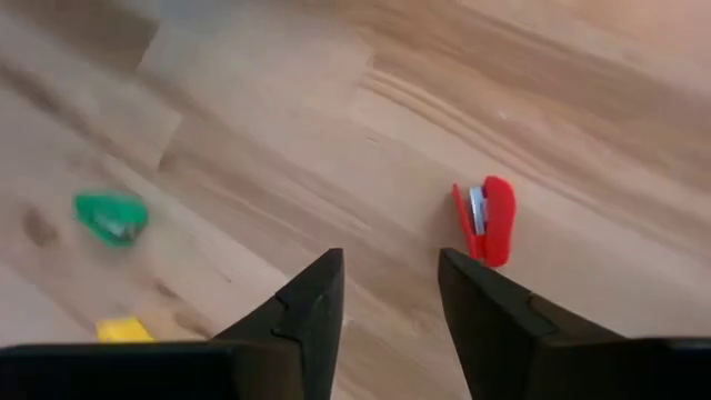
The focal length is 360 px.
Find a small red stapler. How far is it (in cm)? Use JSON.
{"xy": [487, 221], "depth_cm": 15.3}
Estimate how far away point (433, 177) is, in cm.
17.8
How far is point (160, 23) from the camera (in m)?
0.232
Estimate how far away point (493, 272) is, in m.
0.087
